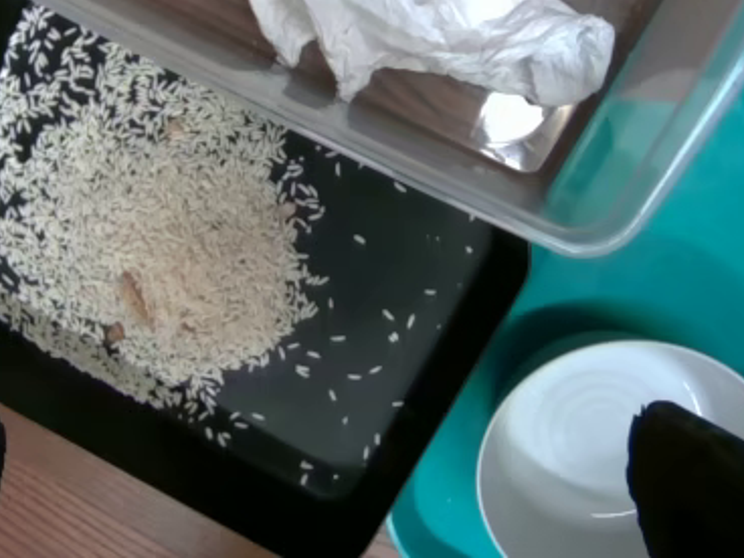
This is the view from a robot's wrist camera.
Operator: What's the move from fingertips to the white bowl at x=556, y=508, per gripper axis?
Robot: The white bowl at x=556, y=508 is 4 inches right, 8 inches down and 6 inches forward.
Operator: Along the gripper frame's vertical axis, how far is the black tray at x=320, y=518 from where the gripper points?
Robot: For the arm to point straight at the black tray at x=320, y=518, its up/down shift in the gripper's own frame is 8 inches down.
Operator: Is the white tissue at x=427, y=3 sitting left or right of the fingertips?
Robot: From what I can see, right.
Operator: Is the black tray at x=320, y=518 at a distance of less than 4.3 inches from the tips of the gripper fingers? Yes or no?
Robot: no
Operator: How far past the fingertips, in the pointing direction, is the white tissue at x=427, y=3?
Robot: Roughly 7 inches.
